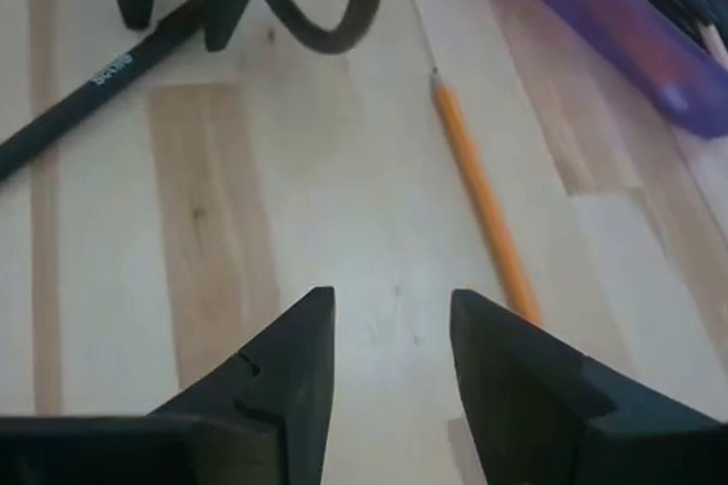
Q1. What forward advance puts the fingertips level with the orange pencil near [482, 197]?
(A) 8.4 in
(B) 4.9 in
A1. B

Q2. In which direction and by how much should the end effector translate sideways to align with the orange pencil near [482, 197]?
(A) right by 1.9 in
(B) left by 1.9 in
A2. A

